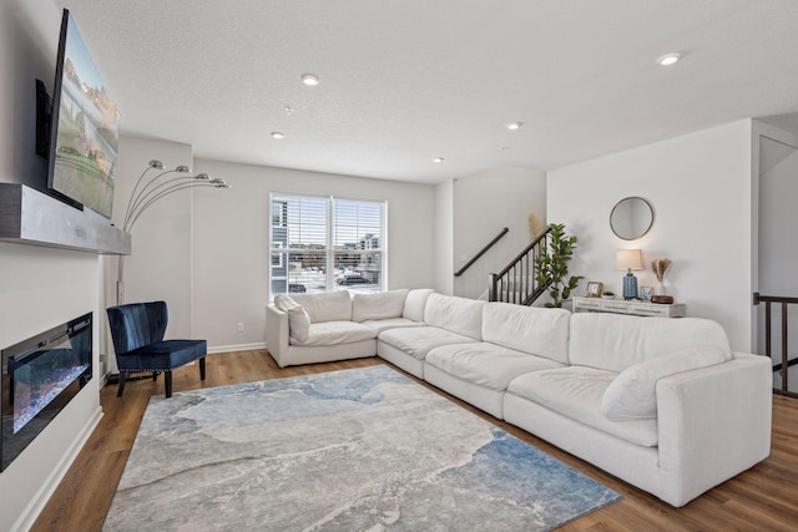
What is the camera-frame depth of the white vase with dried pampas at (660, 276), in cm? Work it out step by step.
Edge pixels: (662, 258), (656, 294)
Physical size across the view ≈ 40.6 cm
Size in pixels = √((662 - 656)² + (294 - 258)²) = 36 px
Focal length ≈ 380 px
Distance from the camera = focal length · physical size / size in pixels = 380 · 40.6 / 36 = 428.6 cm
